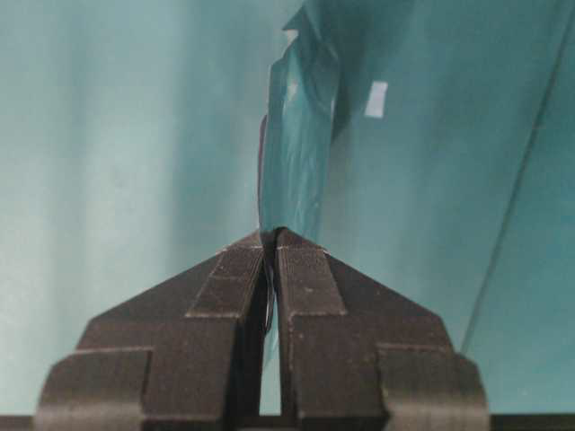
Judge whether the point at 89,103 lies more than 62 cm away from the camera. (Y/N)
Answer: N
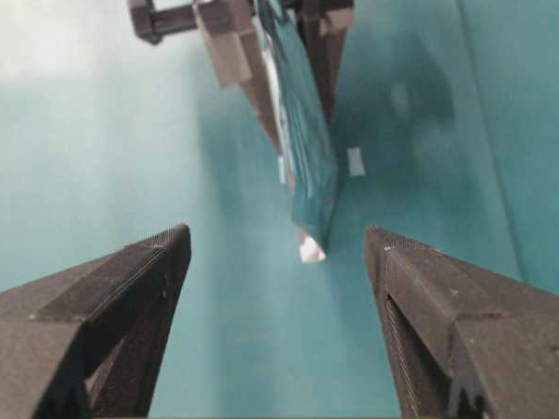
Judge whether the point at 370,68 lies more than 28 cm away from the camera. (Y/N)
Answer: Y
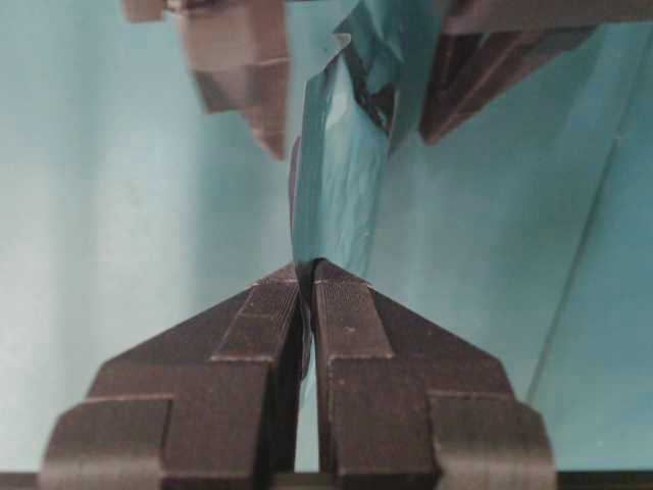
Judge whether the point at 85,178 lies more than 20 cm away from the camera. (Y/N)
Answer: Y
